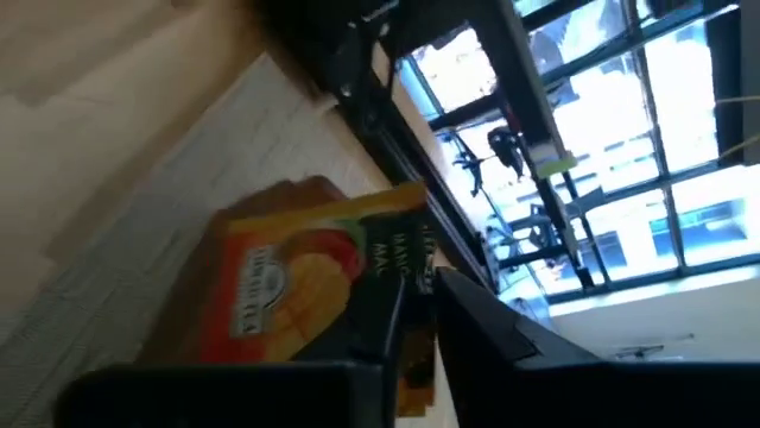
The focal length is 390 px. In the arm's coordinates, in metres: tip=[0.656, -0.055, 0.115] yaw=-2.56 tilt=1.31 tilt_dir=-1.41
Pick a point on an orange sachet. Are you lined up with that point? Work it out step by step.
Orange sachet: pixel (302, 279)
Where the gripper would land if lowered vertically: (423, 281)
Offset right in the image ≈ -0.012 m
Offset up in the image ≈ 0.008 m
Image right, in the arm's axes = (cos(yaw), sin(yaw)) = (cos(-2.56), sin(-2.56)) = (-0.836, -0.549)
Image up, in the arm's axes = (-sin(yaw), cos(yaw)) = (0.549, -0.836)
Move = offset right × image right + offset up × image up = -0.012 × (-0.836, -0.549) + 0.008 × (0.549, -0.836) = (0.014, 0.000) m
Goal = tip + move = (0.656, -0.055) + (0.014, 0.000) = (0.670, -0.055) m
Length of the move = √(0.014² + 0.000²) = 0.014 m
Lined up (within 0.02 m)? 0.014 < 0.02, so yes
